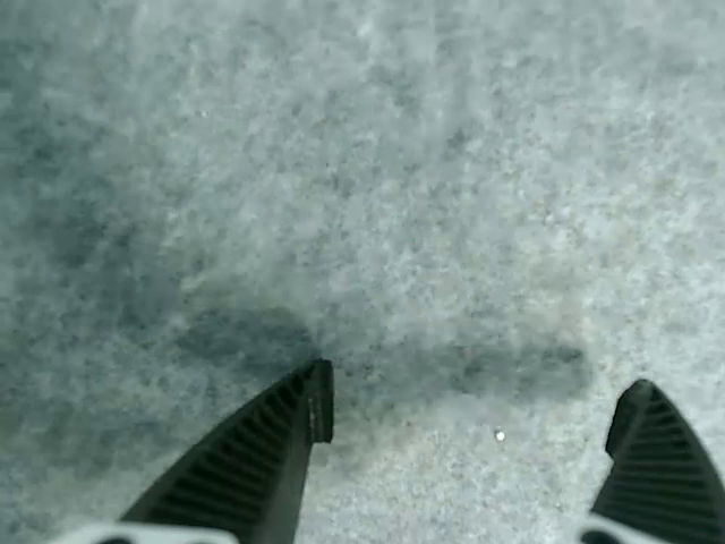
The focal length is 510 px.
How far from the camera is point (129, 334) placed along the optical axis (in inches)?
4.75

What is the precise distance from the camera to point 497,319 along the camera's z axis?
0.12 metres

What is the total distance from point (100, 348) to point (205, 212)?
0.135ft

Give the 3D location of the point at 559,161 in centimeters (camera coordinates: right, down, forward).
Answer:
(4.2, -2.6, 11.8)

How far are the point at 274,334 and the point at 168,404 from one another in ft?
0.10

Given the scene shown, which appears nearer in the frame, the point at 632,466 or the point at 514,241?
the point at 632,466

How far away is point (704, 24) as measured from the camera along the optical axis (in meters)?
0.12

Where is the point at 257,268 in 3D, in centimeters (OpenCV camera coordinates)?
(-2.8, -0.1, 11.9)

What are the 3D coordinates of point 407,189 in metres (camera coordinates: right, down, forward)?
(0.007, -0.019, 0.117)

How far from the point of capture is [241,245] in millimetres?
118

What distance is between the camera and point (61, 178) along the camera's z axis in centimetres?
11.5

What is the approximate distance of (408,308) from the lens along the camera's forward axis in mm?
121

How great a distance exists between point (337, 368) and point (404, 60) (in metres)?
0.07

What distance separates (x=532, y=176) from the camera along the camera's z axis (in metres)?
0.12

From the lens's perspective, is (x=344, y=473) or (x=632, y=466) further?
(x=344, y=473)

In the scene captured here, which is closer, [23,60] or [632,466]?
[632,466]

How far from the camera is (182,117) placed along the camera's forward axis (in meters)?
0.11

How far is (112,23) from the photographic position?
111 millimetres

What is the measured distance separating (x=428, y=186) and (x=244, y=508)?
2.97 inches

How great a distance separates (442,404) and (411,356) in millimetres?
14
